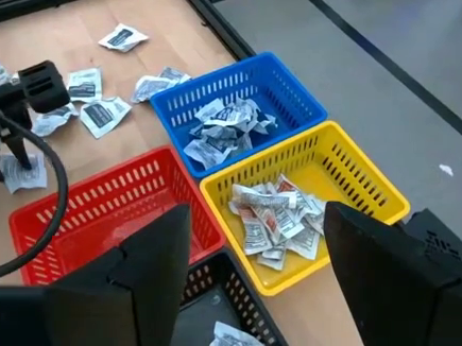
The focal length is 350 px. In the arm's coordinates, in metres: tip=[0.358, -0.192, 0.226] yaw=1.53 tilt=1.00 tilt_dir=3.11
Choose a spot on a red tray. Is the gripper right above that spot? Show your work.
Red tray: at (119, 199)
Going straight down, the gripper lands at: (239, 332)
Offset right in the picture ≈ -0.116 m
Offset up in the picture ≈ 0.117 m
Picture right, in the arm's axes = (cos(yaw), sin(yaw)) = (cos(1.53), sin(1.53)) = (0.041, 0.999)
Picture up, in the arm's axes = (-sin(yaw), cos(yaw)) = (-0.999, 0.041)
Move = offset right · picture right + offset up · picture up = -0.116 · (0.041, 0.999) + 0.117 · (-0.999, 0.041) = (-0.122, -0.111) m
Target = tip + move = (0.358, -0.192) + (-0.122, -0.111) = (0.236, -0.303) m
Distance to move = √((-0.122)² + (-0.111)²) = 0.165 m
Lined up (within 0.02 m)? 0.165 ≥ 0.02, so no
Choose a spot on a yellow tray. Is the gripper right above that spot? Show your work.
Yellow tray: at (320, 158)
Going straight down, the gripper lands at: (239, 332)
Offset right in the picture ≈ 0.090 m
Offset up in the picture ≈ 0.170 m
Picture right, in the arm's axes = (cos(yaw), sin(yaw)) = (cos(1.53), sin(1.53)) = (0.041, 0.999)
Picture up, in the arm's axes = (-sin(yaw), cos(yaw)) = (-0.999, 0.041)
Move = offset right · picture right + offset up · picture up = 0.090 · (0.041, 0.999) + 0.170 · (-0.999, 0.041) = (-0.166, 0.097) m
Target = tip + move = (0.358, -0.192) + (-0.166, 0.097) = (0.192, -0.095) m
Distance to move = √((-0.166)² + 0.097²) = 0.192 m
Lined up (within 0.02 m)? 0.192 ≥ 0.02, so no
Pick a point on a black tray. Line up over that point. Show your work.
Black tray: at (220, 298)
Going straight down, the gripper lands at: (239, 332)
Offset right in the picture ≈ -0.016 m
Offset up in the picture ≈ 0.030 m
Picture right, in the arm's axes = (cos(yaw), sin(yaw)) = (cos(1.53), sin(1.53)) = (0.041, 0.999)
Picture up, in the arm's axes = (-sin(yaw), cos(yaw)) = (-0.999, 0.041)
Move = offset right · picture right + offset up · picture up = -0.016 · (0.041, 0.999) + 0.030 · (-0.999, 0.041) = (-0.031, -0.015) m
Target = tip + move = (0.358, -0.192) + (-0.031, -0.015) = (0.327, -0.207) m
Distance to move = √((-0.031)² + (-0.015)²) = 0.034 m
Lined up to begin with (within 0.02 m)? 0.034 ≥ 0.02, so no
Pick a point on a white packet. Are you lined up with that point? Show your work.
White packet: at (102, 113)
Going straight down, the gripper lands at: (239, 332)
Offset right in the picture ≈ -0.160 m
Offset up in the picture ≈ 0.240 m
Picture right, in the arm's axes = (cos(yaw), sin(yaw)) = (cos(1.53), sin(1.53)) = (0.041, 0.999)
Picture up, in the arm's axes = (-sin(yaw), cos(yaw)) = (-0.999, 0.041)
Move = offset right · picture right + offset up · picture up = -0.160 · (0.041, 0.999) + 0.240 · (-0.999, 0.041) = (-0.246, -0.150) m
Target = tip + move = (0.358, -0.192) + (-0.246, -0.150) = (0.112, -0.342) m
Distance to move = √((-0.246)² + (-0.150)²) = 0.288 m
Lined up (within 0.02 m)? 0.288 ≥ 0.02, so no
